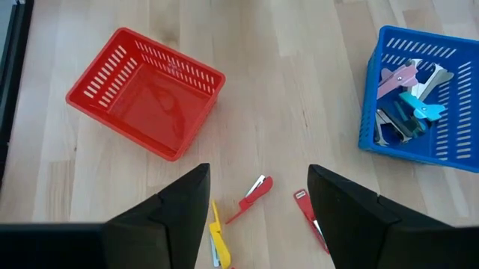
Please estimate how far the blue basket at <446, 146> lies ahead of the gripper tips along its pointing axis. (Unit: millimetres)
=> 161 millimetres
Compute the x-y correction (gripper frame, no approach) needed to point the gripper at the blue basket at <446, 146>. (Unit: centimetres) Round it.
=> 23 centimetres right, 6 centimetres down
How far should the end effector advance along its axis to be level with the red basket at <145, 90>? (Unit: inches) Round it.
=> 9 inches
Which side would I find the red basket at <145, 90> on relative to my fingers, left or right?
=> left
